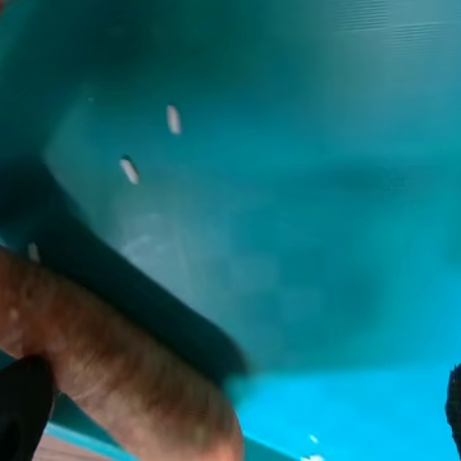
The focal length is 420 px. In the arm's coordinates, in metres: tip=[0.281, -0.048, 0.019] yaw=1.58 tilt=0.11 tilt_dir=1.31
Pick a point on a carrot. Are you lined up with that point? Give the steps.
Carrot: pixel (163, 410)
Spot straight below the gripper: (237, 306)
Offset right in the picture ≈ -0.020 m
Offset up in the picture ≈ -0.010 m
Picture right, in the arm's axes = (cos(yaw), sin(yaw)) = (cos(1.58), sin(1.58)) = (-0.009, 1.000)
Picture up, in the arm's axes = (-sin(yaw), cos(yaw)) = (-1.000, -0.009)
Move = offset right * picture right + offset up * picture up = -0.020 * (-0.009, 1.000) + (-0.010) * (-1.000, -0.009) = (0.010, -0.020) m
Goal = tip + move = (0.281, -0.048) + (0.010, -0.020) = (0.291, -0.068) m
Length of the move = sqrt(0.010^2 + (-0.020)^2) = 0.022 m
Lined up (within 0.02 m)? 0.022 >= 0.02, so no
